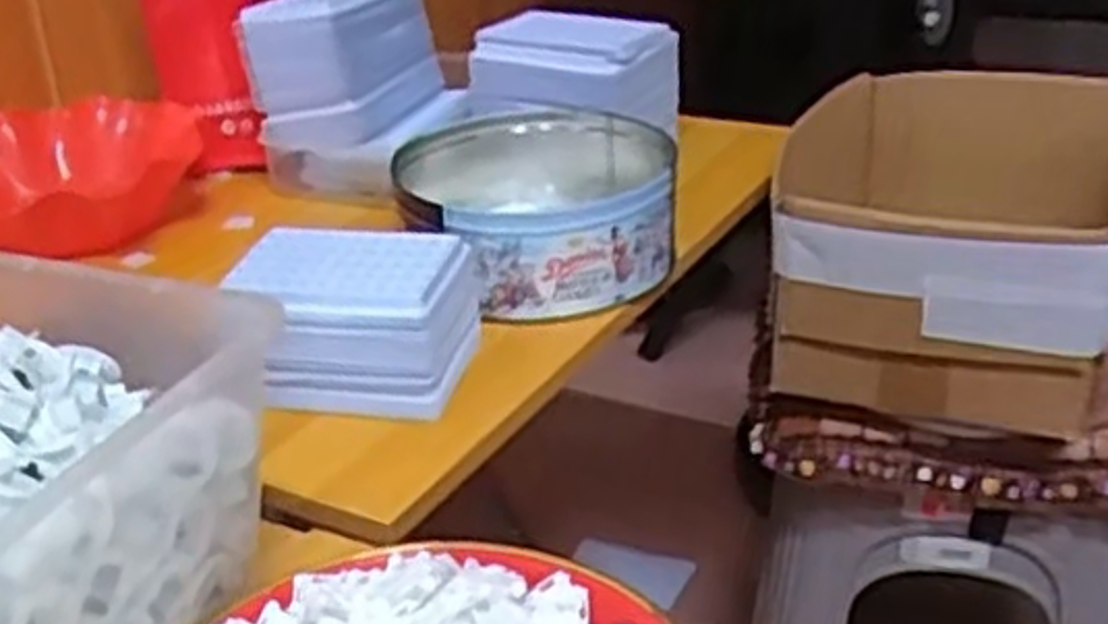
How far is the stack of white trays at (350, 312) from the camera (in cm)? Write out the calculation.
Edge pixels: (223, 286), (479, 286)
Actual size ≈ 14.7 cm
Apparent size = 479 - 223 = 256 px
Focal length ≈ 1320 px
Distance = focal length × actual size / apparent size = 1320 × 14.7 / 256 = 75.8 cm
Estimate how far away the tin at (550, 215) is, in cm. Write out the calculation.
Edge pixels: (396, 200), (676, 202)
Actual size ≈ 18.6 cm
Apparent size = √((676 - 396)² + (202 - 200)²) = 280 px
Distance = focal length × actual size / apparent size = 1320 × 18.6 / 280 = 87.7 cm
